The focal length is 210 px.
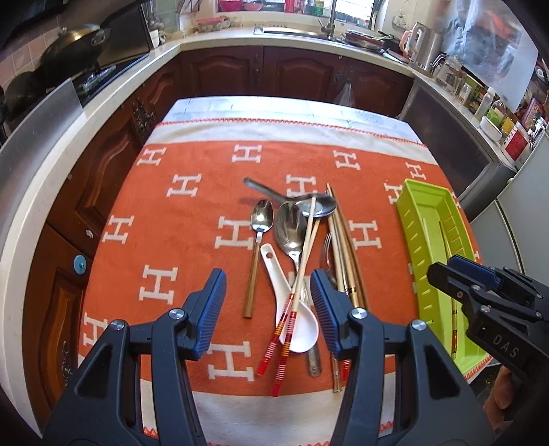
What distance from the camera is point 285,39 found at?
62.7 cm

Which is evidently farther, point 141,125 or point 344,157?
point 141,125

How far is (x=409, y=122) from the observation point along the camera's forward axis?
0.815 m

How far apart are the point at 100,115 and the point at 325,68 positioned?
873mm

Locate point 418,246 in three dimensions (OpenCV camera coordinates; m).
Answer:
(0.206, 0.042, 0.236)

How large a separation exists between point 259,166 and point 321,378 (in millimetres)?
303

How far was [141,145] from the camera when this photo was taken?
510 millimetres

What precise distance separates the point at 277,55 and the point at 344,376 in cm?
99.5

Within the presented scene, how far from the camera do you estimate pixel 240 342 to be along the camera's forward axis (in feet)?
0.620

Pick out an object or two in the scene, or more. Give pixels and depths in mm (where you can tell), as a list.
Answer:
- sink (294, 33)
- table (284, 113): 431 mm
- white ceramic spoon (306, 331): 183 mm
- green tray (408, 223): 266 mm
- orange H-patterned cloth (185, 219): 265 mm

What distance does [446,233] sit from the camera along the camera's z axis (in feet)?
0.898

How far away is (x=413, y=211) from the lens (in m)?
0.253

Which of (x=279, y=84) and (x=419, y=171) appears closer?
(x=419, y=171)

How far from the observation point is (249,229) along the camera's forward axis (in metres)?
0.265

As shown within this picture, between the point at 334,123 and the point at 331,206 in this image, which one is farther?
the point at 334,123

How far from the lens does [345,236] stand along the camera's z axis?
10.22 inches

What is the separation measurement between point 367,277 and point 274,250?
0.405 ft

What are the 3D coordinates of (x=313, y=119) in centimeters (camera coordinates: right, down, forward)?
(10.0, -21.4, 42.8)
